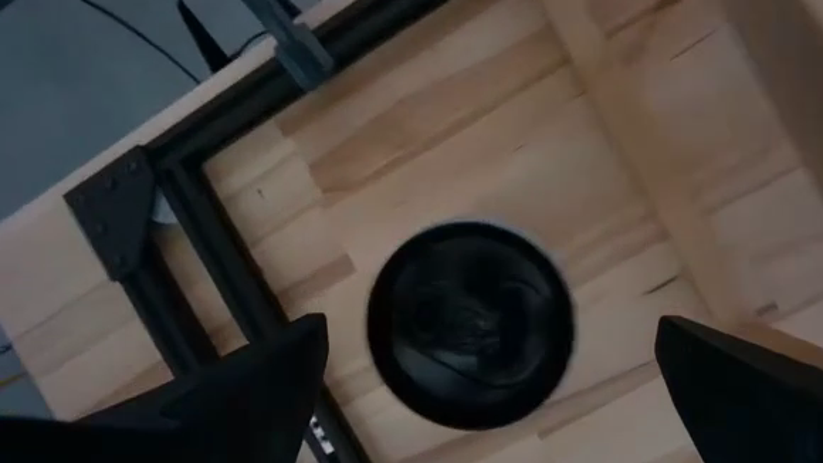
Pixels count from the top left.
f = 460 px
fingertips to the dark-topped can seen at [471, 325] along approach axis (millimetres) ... 12
